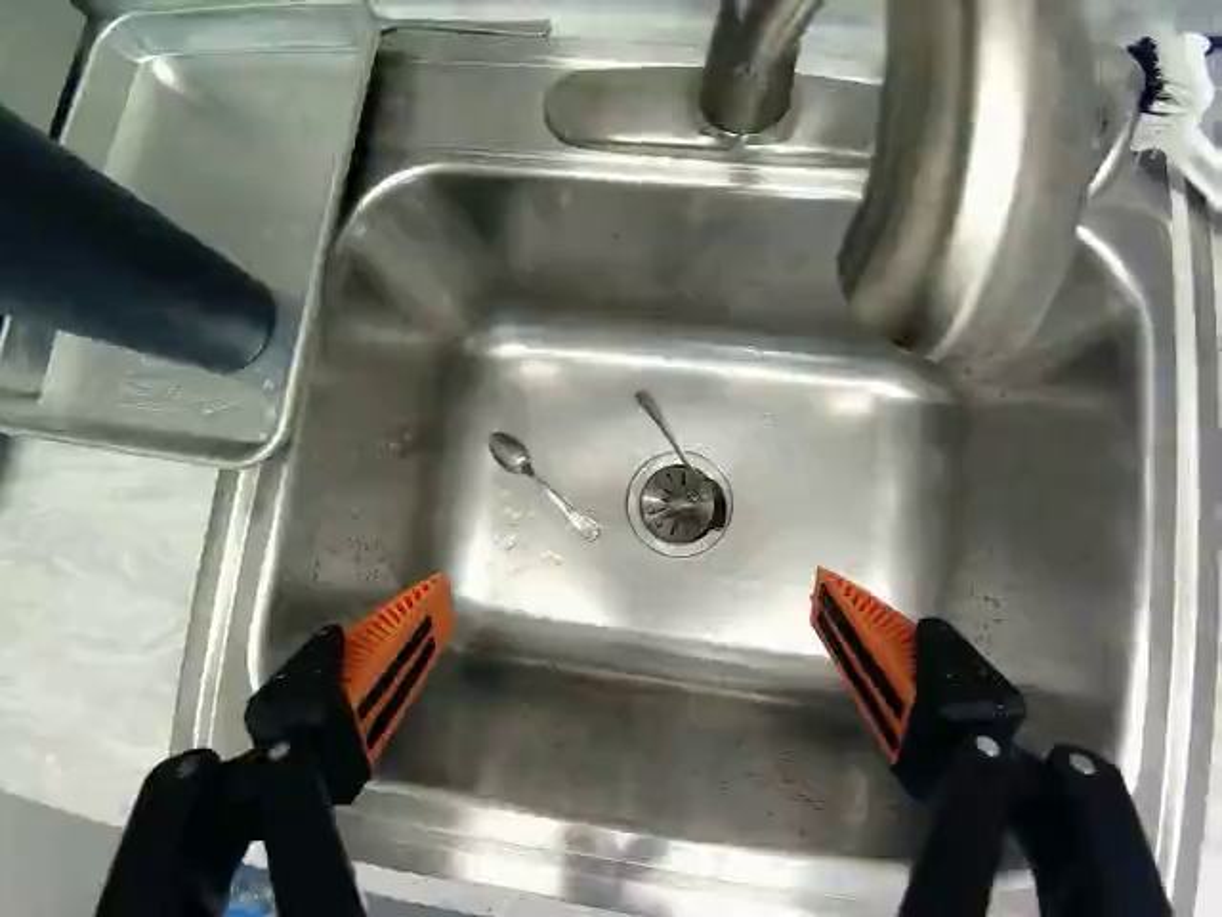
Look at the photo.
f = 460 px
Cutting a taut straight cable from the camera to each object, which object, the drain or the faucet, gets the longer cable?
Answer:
The drain
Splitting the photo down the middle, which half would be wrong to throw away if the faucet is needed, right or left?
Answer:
Right
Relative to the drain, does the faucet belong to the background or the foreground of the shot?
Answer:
The foreground
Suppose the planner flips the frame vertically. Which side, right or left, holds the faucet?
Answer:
Right
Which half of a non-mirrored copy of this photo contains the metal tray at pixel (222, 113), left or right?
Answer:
Left
